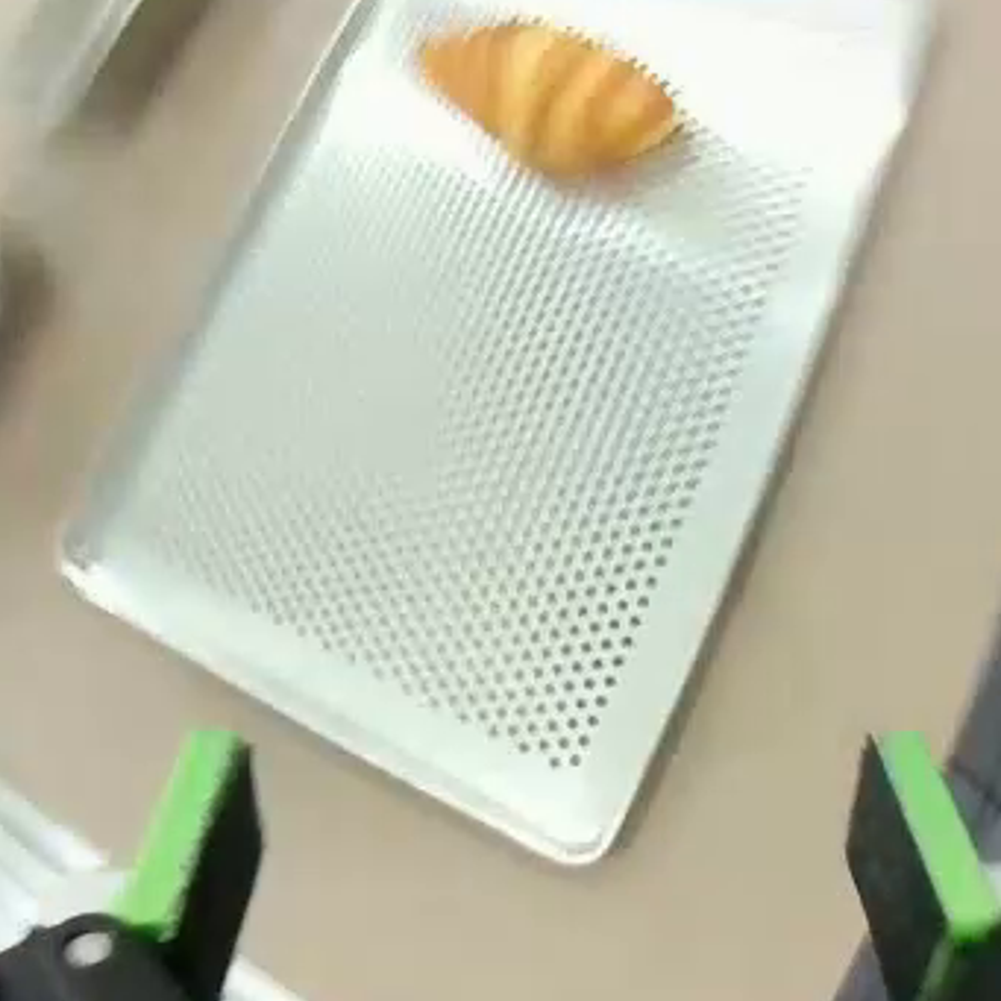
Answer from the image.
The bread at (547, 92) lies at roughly 0.441 m from the camera.
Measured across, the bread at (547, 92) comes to 0.063 m.
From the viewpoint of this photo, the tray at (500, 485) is 0.435 m away.
